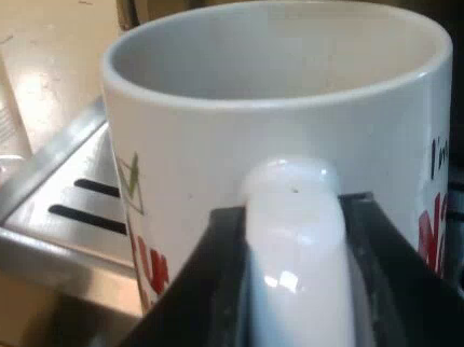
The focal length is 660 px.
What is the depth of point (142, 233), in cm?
14.8
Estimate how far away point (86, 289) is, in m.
0.231
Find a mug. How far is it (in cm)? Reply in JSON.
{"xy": [302, 68], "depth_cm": 19.0}
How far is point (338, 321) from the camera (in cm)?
9.2
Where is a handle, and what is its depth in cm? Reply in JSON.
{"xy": [300, 309], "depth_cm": 9.2}
